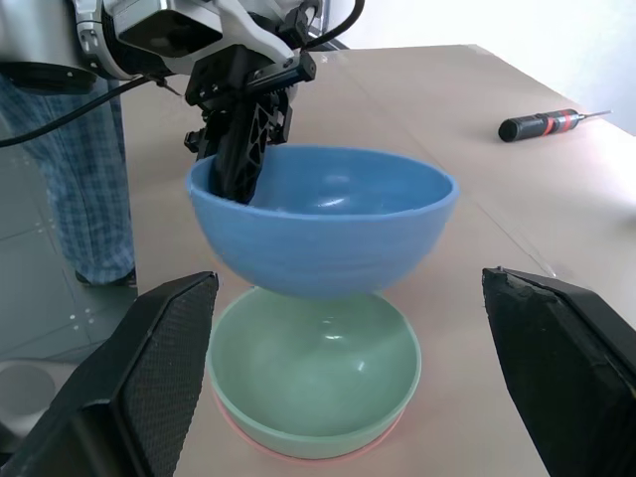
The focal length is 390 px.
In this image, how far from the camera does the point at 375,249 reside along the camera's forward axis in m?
0.170

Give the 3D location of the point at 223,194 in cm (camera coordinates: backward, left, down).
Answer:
(-22.7, 5.3, -2.6)

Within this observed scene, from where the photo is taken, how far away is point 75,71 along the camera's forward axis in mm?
284

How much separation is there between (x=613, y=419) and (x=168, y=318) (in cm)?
7.3

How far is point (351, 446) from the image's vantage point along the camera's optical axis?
21.3cm

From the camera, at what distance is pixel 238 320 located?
270 millimetres

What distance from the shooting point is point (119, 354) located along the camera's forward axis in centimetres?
6.2

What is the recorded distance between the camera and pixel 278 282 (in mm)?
183

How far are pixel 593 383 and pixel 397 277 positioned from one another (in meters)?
0.132

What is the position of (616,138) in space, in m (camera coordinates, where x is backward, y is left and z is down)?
(-0.626, -0.485, -0.163)

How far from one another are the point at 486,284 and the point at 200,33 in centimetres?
20.2

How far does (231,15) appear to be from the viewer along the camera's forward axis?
214 millimetres

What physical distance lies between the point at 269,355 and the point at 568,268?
0.323 metres

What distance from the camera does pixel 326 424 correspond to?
0.845 ft

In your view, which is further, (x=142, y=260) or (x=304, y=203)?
(x=142, y=260)

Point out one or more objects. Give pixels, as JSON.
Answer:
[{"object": "pink bowl", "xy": [307, 461]}]

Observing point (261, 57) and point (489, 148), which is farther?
point (489, 148)

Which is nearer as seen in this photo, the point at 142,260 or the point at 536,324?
the point at 536,324
